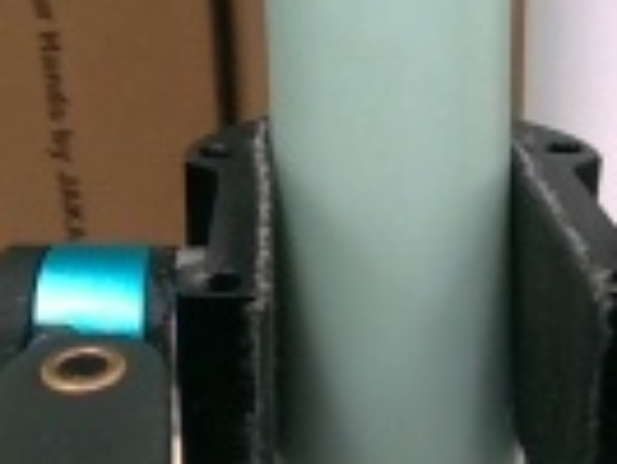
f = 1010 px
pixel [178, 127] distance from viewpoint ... 2.03 meters
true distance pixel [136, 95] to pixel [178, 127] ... 0.11 meters
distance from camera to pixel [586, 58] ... 0.17 meters
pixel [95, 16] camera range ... 1.90 meters
